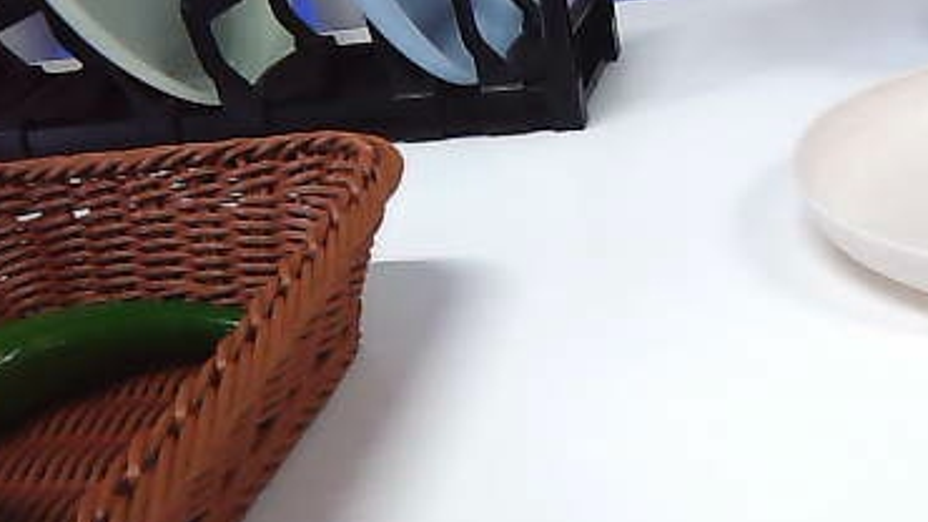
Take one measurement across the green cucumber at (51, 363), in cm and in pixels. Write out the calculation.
True size ~ 3.0 cm
Endpoints: (34, 315), (65, 403)
Size in the image = sqrt((65 - 34)**2 + (403 - 315)**2) = 93 px
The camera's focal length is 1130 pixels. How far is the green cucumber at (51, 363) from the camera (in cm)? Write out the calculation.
Depth = focal length * true size / size in the image = 1130 * 3.0 / 93 = 36.5 cm
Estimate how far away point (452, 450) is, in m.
0.357
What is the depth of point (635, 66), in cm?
66.3
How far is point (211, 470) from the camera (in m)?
0.290
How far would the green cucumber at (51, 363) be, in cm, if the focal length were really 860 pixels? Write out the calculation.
Depth = focal length * true size / size in the image = 860 * 3.0 / 93 = 27.7 cm
